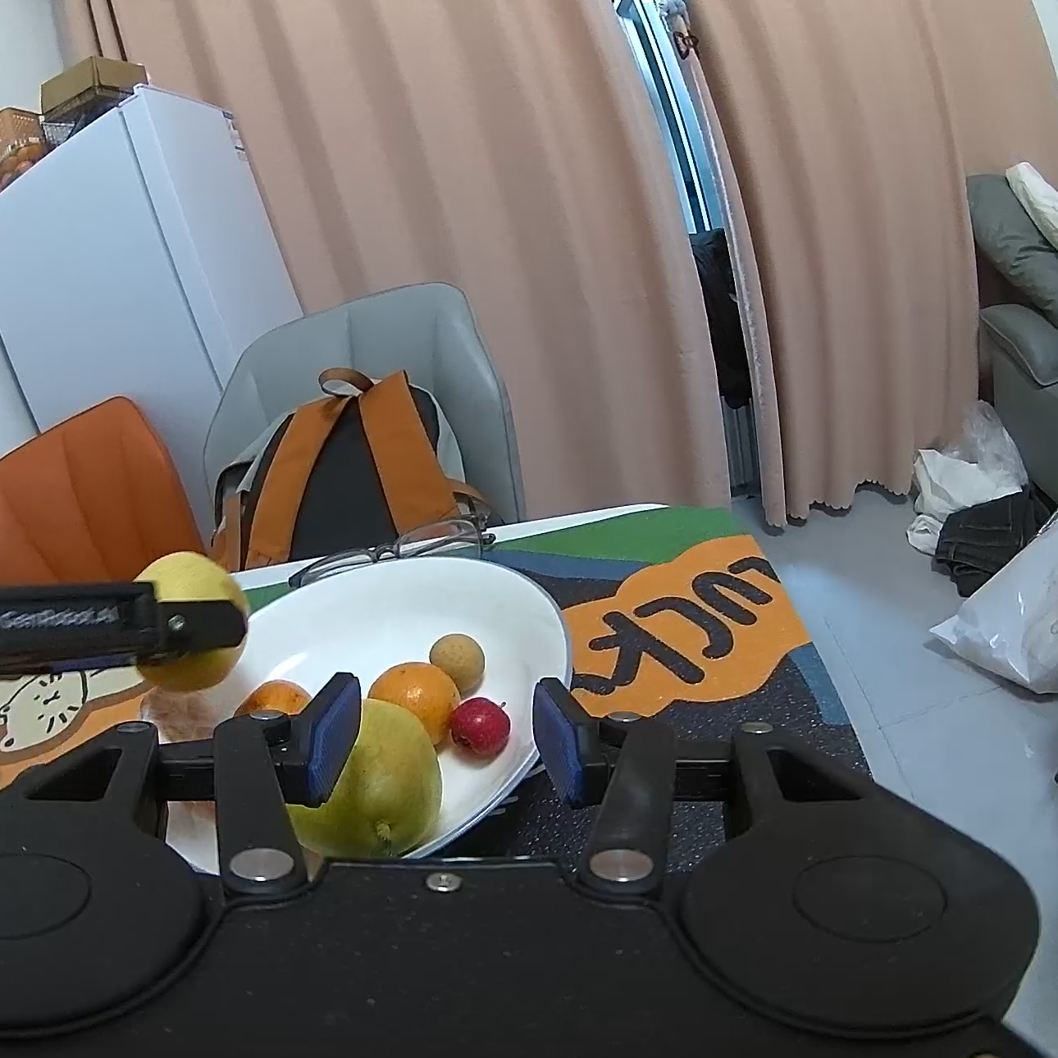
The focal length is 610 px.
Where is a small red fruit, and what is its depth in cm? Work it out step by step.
Pixel: (477, 723)
Edge pixels: (454, 710), (506, 742)
Size in the image = sqrt((506 - 454)^2 + (742 - 710)^2) = 61 px
Physical size: about 2.5 cm
Distance = focal length * physical size / size in the image = 610 * 2.5 / 61 = 25.0 cm
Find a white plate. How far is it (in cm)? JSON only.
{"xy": [364, 620], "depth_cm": 33.4}
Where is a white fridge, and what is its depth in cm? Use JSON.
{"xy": [131, 268], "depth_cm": 94.7}
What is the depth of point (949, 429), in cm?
130.7
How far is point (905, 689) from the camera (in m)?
0.933
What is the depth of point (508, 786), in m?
0.187
